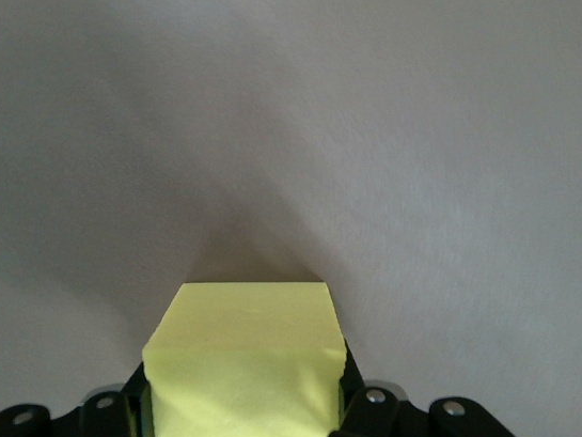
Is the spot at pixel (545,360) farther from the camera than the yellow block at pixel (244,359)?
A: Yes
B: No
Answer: A: Yes
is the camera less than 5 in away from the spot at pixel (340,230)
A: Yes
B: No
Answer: B: No
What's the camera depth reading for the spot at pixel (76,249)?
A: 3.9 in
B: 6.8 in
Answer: B: 6.8 in
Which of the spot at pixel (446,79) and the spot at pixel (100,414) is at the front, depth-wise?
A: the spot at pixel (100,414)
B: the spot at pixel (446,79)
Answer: A: the spot at pixel (100,414)
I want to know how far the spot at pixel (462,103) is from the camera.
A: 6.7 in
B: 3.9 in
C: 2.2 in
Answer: A: 6.7 in
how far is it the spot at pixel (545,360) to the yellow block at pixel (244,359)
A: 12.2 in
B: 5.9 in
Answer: B: 5.9 in
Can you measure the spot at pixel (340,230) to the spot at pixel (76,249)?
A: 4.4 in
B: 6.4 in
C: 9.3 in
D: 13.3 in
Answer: A: 4.4 in
